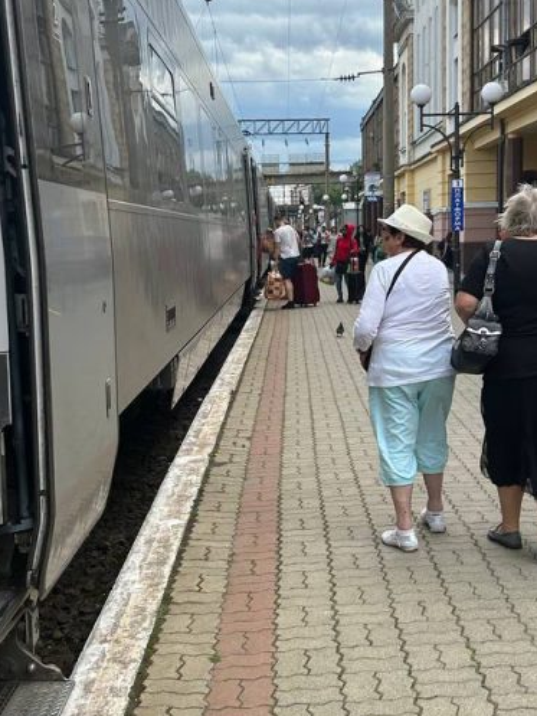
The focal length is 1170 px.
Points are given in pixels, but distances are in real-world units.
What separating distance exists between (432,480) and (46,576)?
120 inches

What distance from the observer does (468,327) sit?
18.3 ft

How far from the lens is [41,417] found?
344cm

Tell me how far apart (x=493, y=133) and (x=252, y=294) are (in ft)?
43.7

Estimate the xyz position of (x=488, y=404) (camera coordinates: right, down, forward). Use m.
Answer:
(1.07, 0.23, 5.73)

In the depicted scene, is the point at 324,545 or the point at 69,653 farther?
the point at 324,545

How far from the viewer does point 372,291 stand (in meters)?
5.99

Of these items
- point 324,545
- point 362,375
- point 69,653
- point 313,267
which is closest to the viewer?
point 69,653

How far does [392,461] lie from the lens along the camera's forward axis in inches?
232

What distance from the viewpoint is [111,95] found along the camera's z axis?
5453mm

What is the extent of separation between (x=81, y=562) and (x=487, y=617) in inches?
96.9

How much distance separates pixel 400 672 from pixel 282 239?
21.0m

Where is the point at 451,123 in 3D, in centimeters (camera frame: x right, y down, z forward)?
(666, -855, 4278)

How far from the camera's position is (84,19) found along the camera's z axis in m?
4.68

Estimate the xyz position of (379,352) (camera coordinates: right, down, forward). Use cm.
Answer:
(56, -3, 596)

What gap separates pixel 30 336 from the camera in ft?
11.2

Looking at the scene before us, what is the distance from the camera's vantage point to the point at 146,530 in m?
6.28

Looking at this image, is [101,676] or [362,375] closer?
[101,676]

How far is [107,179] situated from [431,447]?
2219 millimetres

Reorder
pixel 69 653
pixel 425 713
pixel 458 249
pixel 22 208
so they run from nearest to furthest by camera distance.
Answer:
pixel 22 208
pixel 425 713
pixel 69 653
pixel 458 249

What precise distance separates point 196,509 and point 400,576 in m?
1.86

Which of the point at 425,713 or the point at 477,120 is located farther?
the point at 477,120

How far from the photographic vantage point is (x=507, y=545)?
19.7 feet
